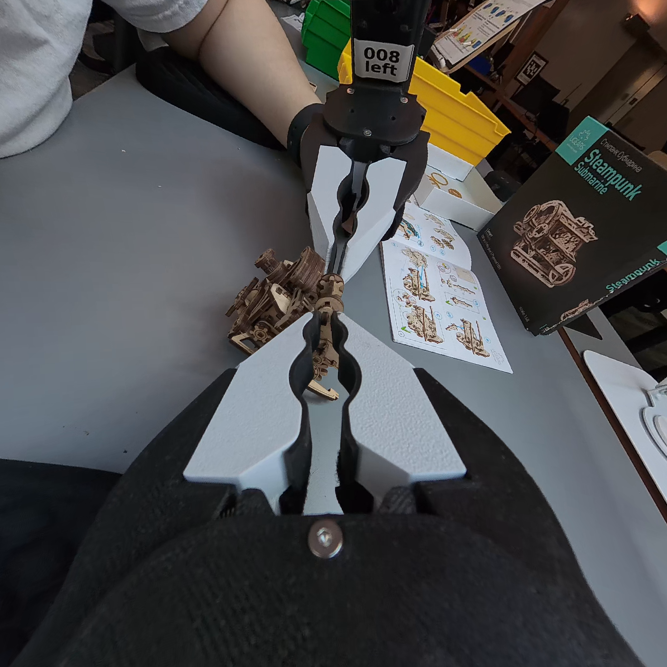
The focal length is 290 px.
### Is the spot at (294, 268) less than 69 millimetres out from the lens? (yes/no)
No.

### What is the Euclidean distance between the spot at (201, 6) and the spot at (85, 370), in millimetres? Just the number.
356

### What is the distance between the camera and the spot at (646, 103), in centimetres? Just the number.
481.1

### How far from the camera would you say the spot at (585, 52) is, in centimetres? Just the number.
468.0

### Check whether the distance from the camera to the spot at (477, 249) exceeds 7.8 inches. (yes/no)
Yes.

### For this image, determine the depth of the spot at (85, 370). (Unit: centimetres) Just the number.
14.5

